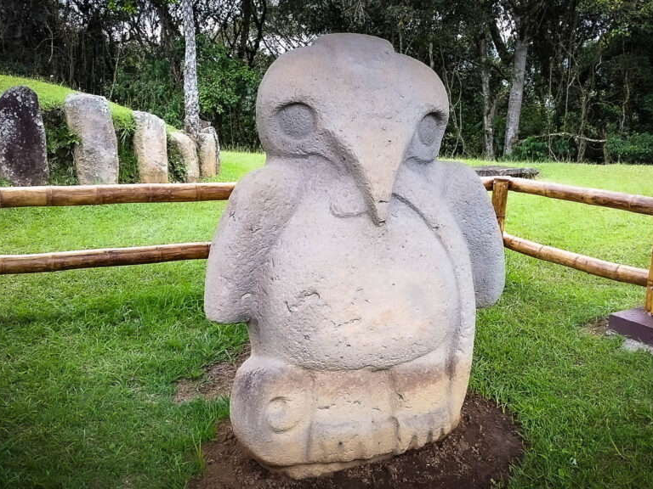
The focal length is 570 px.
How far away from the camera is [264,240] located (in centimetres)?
200

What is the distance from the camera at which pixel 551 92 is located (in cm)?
1424

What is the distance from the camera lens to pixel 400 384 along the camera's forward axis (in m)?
2.10

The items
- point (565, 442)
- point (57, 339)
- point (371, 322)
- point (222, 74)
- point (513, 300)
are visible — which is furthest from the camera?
point (222, 74)

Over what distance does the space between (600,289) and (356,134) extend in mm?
3600

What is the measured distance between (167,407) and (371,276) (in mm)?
1517

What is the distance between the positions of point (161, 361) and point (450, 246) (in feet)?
6.64

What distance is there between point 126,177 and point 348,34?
581 cm

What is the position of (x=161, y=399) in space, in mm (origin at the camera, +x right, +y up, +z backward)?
(-850, -803, -3001)

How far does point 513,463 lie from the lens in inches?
95.6

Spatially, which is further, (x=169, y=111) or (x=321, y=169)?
(x=169, y=111)

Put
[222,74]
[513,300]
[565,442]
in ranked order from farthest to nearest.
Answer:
1. [222,74]
2. [513,300]
3. [565,442]

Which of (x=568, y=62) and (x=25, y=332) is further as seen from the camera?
(x=568, y=62)

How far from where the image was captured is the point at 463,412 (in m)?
2.75

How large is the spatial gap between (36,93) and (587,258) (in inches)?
251

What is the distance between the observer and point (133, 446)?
2.59m

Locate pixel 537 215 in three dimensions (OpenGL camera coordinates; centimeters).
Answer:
(262, 36, -704)

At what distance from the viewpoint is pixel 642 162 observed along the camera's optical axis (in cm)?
1274

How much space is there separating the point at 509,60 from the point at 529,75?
935mm

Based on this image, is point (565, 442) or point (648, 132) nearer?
point (565, 442)

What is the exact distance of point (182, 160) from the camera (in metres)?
7.98

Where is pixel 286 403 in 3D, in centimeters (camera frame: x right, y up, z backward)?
(-14, -56, -203)

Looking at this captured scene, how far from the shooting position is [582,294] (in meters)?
4.51
